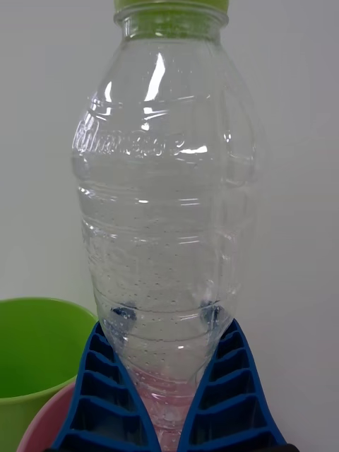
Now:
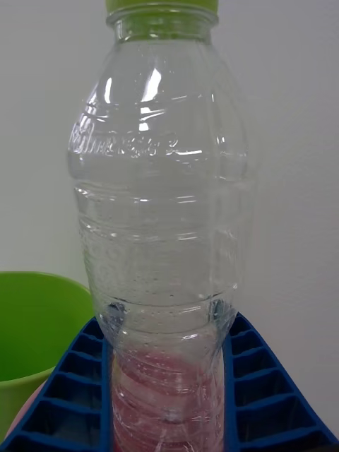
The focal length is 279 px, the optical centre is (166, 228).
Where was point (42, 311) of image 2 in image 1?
[50, 333]
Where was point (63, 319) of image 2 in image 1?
[69, 341]
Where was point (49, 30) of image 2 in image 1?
[59, 84]
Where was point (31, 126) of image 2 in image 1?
[42, 164]
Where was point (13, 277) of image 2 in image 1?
[24, 302]
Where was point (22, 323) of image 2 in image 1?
[32, 345]
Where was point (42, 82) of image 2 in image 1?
[52, 127]
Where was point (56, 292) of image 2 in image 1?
[63, 316]
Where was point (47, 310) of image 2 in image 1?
[55, 333]
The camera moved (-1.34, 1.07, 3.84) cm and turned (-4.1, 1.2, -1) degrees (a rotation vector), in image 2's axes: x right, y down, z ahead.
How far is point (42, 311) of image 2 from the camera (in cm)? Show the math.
In image 1: (50, 333)
Lens distortion: small
Without the rotation = (50, 333) rotated by (4.1, -1.2, 1) degrees = (44, 310)
Parallax in x = 44 − 42 = 2 px, too small to triangulate
Depth by eye ≈ 34.7 cm
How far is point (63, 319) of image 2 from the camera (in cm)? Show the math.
In image 1: (69, 341)
Lens distortion: small
Without the rotation = (69, 341) rotated by (4.1, -1.2, 1) degrees = (63, 317)
Parallax in y = 317 − 319 = -2 px, too small to triangulate
Depth by eye ≈ 34.3 cm
